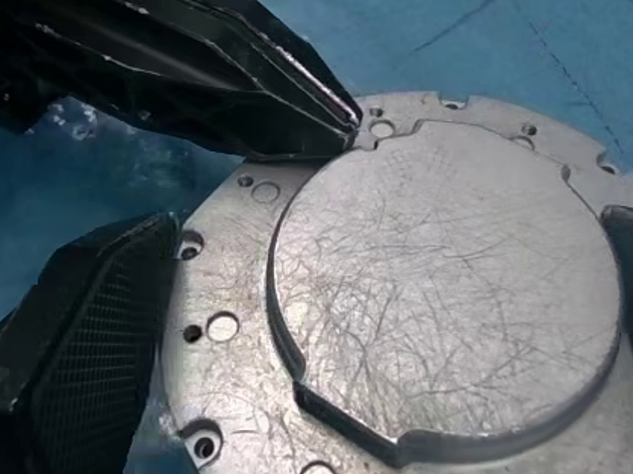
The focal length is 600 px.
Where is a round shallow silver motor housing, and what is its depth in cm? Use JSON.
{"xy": [397, 349], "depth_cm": 8.3}
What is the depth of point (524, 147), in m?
0.115
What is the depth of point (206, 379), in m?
0.086
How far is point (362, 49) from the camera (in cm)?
19.1
